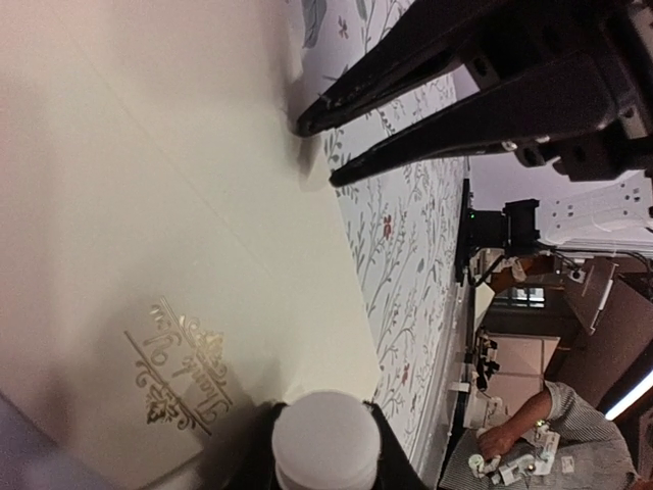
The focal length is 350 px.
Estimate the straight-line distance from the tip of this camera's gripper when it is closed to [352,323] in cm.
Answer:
5.6

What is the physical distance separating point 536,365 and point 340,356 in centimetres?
418.3

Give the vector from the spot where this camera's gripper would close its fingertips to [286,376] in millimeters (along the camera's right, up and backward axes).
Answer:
(-12, 10, -8)

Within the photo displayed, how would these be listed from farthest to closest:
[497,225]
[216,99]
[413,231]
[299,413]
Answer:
1. [497,225]
2. [413,231]
3. [216,99]
4. [299,413]

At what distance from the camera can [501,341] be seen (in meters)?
3.41

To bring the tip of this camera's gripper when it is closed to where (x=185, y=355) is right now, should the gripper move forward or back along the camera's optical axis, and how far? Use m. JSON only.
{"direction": "back", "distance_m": 0.026}

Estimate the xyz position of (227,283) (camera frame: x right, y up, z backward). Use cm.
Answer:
(-2.3, -1.0, -7.9)

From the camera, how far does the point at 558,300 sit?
3.47 m

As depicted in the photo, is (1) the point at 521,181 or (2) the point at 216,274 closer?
(2) the point at 216,274

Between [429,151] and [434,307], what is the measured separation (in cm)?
27.2

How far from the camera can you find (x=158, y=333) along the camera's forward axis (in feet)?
0.20

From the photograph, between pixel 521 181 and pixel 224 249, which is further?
pixel 521 181

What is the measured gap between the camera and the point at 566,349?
3.36 meters

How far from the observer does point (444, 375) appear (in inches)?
17.17

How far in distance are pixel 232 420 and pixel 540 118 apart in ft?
0.36

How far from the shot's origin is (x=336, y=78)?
0.12 m

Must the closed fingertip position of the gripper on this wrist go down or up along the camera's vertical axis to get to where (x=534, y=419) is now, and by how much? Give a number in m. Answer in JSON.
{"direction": "down", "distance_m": 0.428}

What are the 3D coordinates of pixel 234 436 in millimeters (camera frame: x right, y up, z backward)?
(-24, -52, -80)

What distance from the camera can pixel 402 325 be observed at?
224mm

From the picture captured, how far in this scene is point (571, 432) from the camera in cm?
68.8

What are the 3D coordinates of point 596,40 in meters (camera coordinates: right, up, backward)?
(0.072, 0.053, -0.061)

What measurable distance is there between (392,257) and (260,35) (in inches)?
5.50

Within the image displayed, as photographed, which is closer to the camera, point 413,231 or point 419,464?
point 419,464

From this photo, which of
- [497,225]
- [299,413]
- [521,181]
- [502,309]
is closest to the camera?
[299,413]

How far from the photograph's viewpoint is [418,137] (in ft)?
0.28

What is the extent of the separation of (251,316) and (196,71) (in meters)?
0.06

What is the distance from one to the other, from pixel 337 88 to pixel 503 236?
0.50 metres
